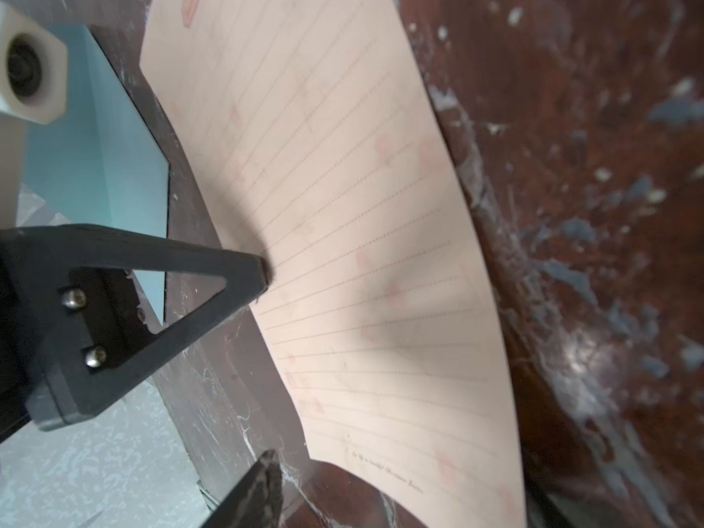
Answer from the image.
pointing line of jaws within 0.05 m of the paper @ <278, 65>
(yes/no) No.
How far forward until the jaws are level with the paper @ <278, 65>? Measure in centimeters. Approx. 5.6 cm.
